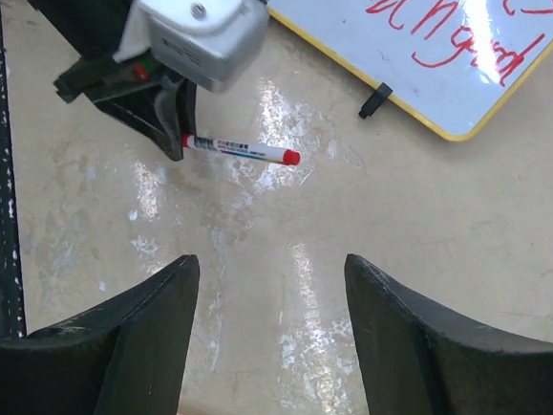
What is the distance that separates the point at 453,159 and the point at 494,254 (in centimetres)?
10.2

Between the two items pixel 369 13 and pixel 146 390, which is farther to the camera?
pixel 369 13

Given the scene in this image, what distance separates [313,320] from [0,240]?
0.297m

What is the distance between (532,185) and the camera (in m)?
0.379

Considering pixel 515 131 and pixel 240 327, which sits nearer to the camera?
pixel 240 327

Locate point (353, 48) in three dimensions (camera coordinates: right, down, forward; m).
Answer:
(0.074, -0.152, 0.363)

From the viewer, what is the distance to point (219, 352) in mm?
331

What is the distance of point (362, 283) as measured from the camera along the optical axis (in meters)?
0.117

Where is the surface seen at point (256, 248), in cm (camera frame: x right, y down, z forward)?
(-1.9, 3.8, 35.2)

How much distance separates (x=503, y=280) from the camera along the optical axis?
0.356m

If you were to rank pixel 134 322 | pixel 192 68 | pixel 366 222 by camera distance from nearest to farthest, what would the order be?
pixel 134 322, pixel 192 68, pixel 366 222

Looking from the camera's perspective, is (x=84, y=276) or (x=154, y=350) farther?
(x=84, y=276)

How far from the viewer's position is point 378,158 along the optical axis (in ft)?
1.237

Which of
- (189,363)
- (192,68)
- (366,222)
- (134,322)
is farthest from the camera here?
(366,222)

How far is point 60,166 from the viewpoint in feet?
1.183

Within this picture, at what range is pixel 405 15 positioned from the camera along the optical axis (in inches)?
13.41

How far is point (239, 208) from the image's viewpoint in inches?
14.16

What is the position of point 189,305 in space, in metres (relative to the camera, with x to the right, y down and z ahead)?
(-0.030, 0.034, 0.128)

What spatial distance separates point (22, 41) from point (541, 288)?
574 millimetres

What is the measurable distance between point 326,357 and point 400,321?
0.888 ft

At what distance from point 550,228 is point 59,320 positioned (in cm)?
47.6

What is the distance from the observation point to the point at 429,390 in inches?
2.59

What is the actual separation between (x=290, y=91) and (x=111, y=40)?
215mm
